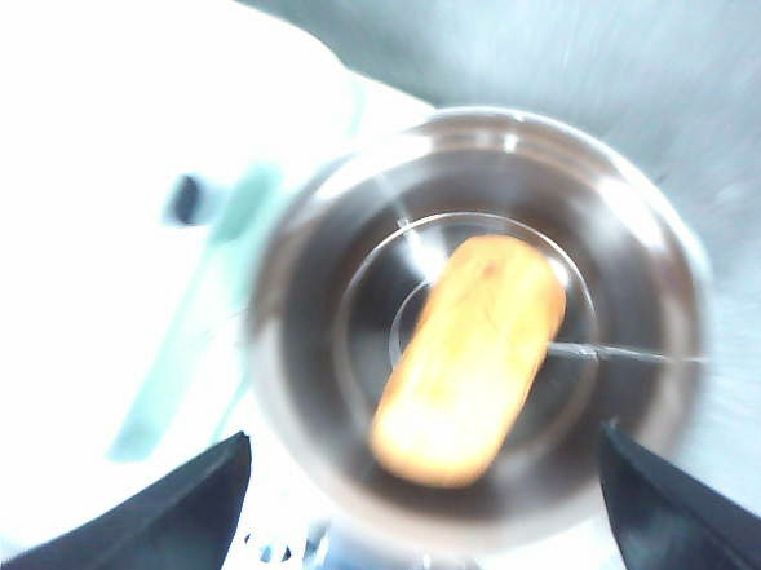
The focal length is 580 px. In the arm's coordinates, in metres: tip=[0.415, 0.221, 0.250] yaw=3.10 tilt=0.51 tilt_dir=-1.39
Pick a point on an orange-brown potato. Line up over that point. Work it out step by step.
Orange-brown potato: pixel (470, 357)
Where the gripper would land: (451, 422)
Offset right in the picture ≈ 0.006 m
Offset up in the picture ≈ 0.022 m
Picture right, in the arm's axes = (cos(yaw), sin(yaw)) = (cos(3.10), sin(3.10)) = (-0.999, 0.042)
Picture up, in the arm's axes = (-sin(yaw), cos(yaw)) = (-0.042, -0.999)
Move = offset right × picture right + offset up × picture up = 0.006 × (-0.999, 0.042) + 0.022 × (-0.042, -0.999) = (-0.007, -0.022) m
New position = tip + move = (0.415, 0.221) + (-0.007, -0.022) = (0.408, 0.199) m
Length of the move = √((-0.007)² + (-0.022)²) = 0.023 m
Lined up already (within 0.02 m)? 0.023 ≥ 0.02, so no
